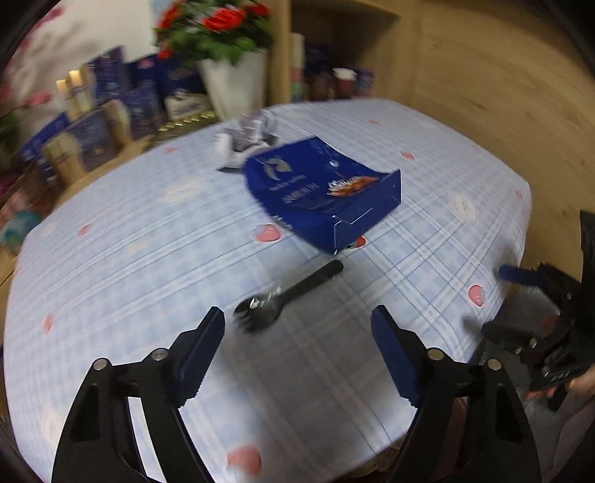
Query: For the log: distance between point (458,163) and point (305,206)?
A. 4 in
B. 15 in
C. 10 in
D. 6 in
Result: B
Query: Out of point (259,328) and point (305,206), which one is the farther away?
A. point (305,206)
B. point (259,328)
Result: A
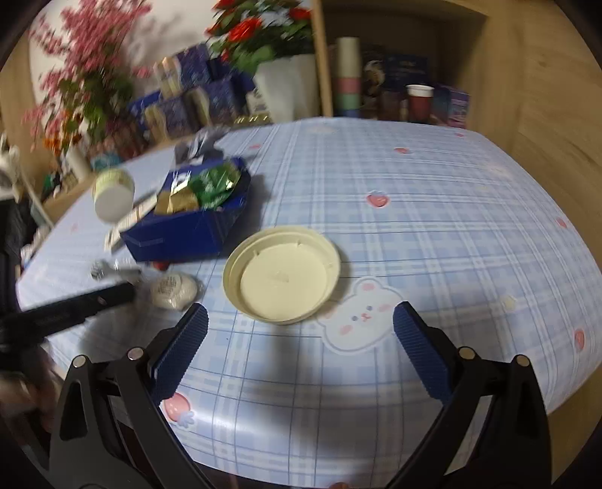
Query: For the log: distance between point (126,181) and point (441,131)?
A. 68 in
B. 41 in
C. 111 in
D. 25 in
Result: D
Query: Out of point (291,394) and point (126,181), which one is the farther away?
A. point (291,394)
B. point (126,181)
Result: B
